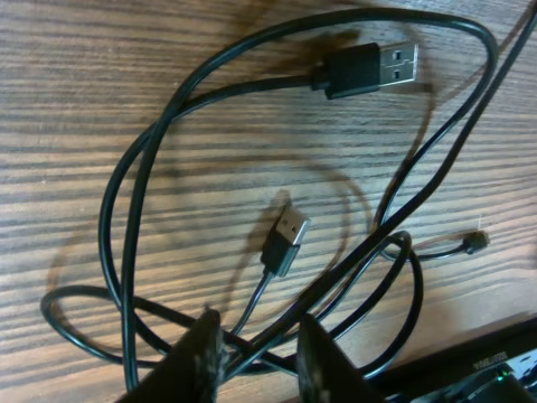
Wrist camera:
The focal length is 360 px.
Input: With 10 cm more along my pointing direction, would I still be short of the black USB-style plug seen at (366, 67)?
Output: No
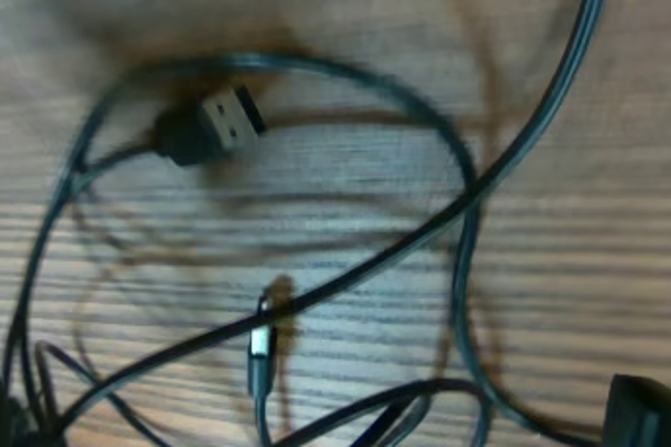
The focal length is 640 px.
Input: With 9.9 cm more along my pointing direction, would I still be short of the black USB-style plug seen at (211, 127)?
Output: No
